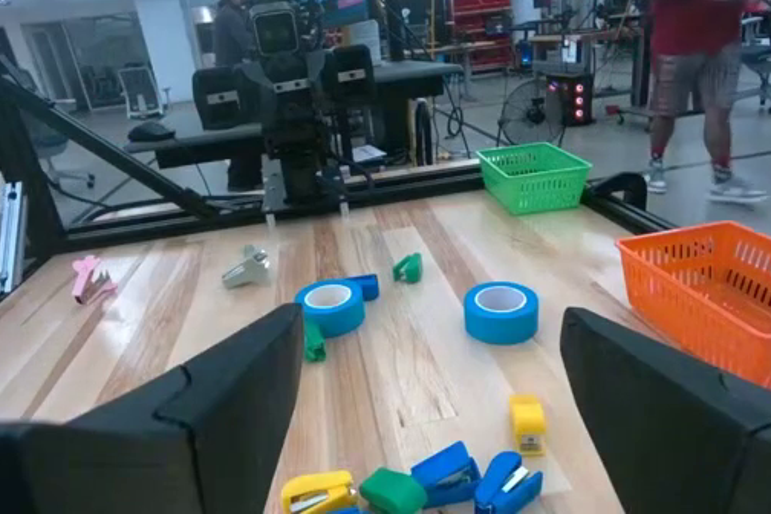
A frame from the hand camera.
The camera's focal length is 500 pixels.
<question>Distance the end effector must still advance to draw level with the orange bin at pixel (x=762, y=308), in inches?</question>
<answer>about 10.0 in</answer>
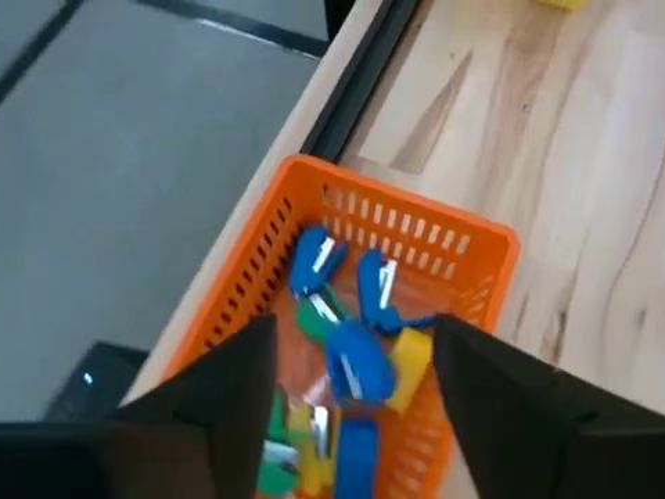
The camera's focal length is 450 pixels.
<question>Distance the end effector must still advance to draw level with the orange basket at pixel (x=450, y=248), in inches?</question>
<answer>about 4.2 in</answer>
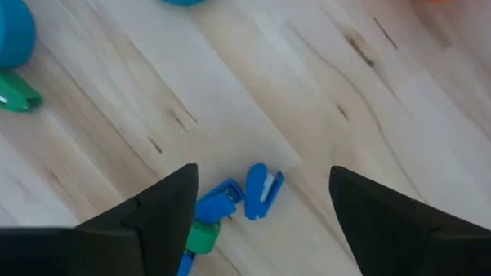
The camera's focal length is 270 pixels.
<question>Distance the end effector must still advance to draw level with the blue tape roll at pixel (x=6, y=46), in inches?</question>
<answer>about 3.7 in</answer>
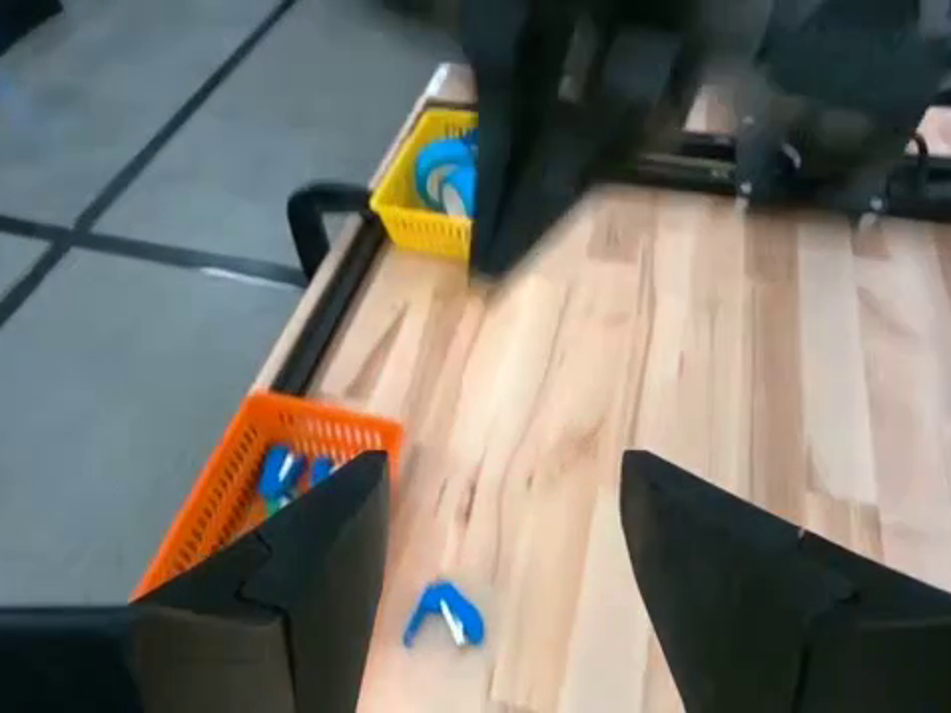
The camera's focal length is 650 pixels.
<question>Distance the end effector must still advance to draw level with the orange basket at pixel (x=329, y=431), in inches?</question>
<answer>about 11.6 in</answer>
